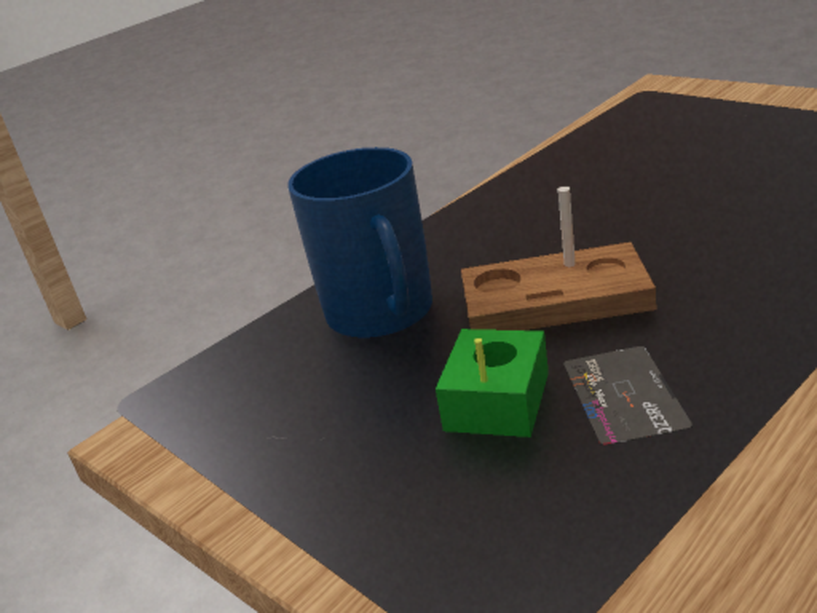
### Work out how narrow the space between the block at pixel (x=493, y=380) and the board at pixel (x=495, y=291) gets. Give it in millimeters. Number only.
37

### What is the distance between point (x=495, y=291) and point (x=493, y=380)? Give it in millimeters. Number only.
143

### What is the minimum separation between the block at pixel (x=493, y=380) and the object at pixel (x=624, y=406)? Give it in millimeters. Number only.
12

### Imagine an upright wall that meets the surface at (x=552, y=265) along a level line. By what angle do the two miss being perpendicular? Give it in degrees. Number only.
0

